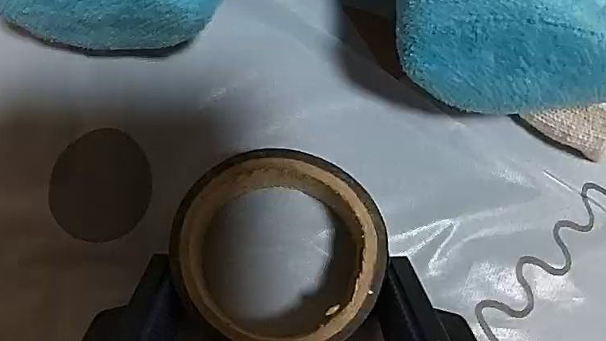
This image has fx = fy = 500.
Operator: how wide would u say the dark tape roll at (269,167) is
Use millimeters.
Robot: Approx. 50 mm.
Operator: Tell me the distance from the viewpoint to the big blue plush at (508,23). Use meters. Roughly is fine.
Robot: Approx. 0.10 m.
